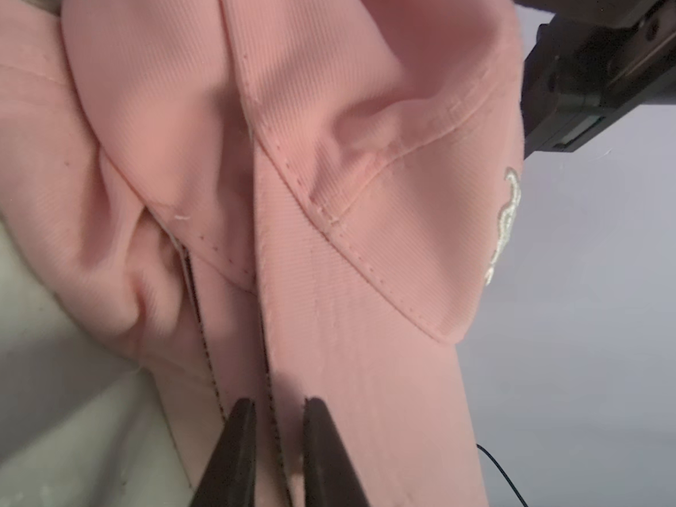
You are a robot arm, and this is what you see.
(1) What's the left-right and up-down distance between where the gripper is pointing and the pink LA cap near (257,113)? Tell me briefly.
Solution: 0.3 inches left and 2.5 inches up, then it's aligned.
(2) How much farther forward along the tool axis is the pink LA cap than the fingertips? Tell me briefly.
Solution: Close to 1.2 inches.
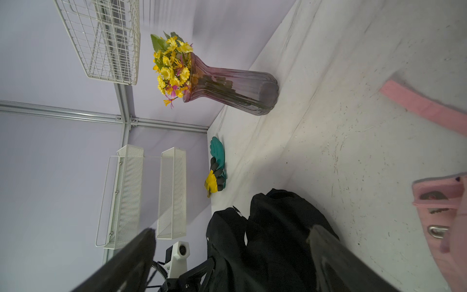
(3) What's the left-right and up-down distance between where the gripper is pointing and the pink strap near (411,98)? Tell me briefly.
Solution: 8.4 inches right and 1.8 inches up, then it's aligned.
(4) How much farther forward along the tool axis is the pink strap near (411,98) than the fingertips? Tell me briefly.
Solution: Close to 5.3 inches.
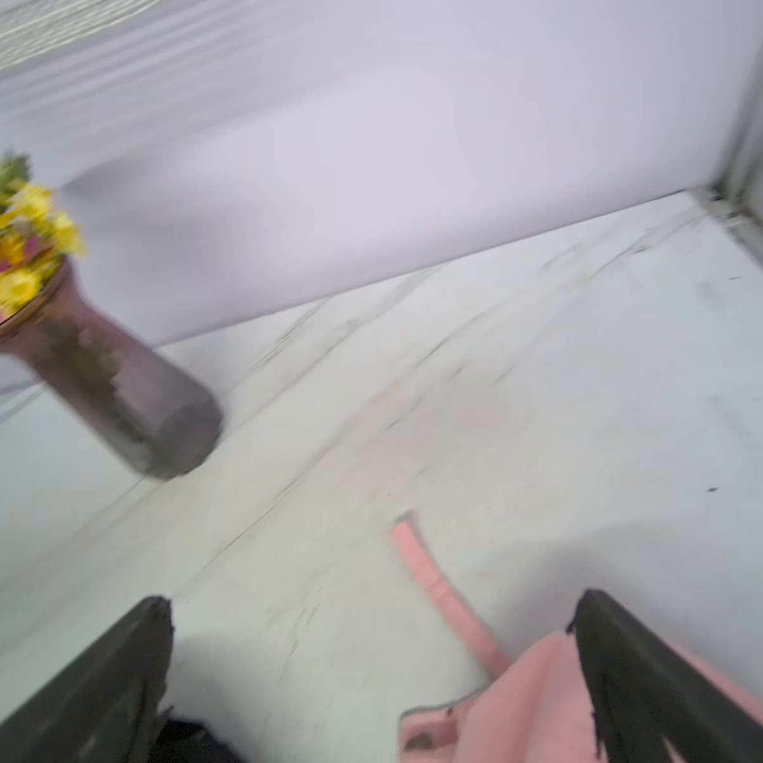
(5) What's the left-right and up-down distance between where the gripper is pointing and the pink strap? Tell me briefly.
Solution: 2.6 inches right and 7.8 inches down, then it's aligned.
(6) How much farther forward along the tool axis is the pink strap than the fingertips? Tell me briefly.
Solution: Close to 5.5 inches.
